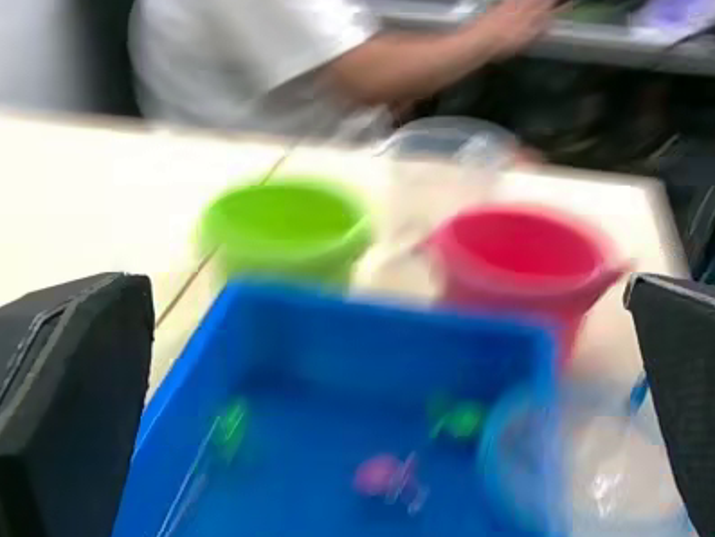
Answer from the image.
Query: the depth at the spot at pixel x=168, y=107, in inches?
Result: 39.2 in.
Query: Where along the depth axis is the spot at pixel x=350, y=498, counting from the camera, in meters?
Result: 0.360 m.
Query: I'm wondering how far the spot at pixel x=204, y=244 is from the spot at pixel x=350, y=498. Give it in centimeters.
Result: 18.8 cm.
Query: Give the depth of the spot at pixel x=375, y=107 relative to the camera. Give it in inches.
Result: 38.0 in.
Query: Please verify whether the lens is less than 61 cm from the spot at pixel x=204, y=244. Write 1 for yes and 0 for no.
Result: 1
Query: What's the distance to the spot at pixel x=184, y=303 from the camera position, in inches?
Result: 20.6 in.
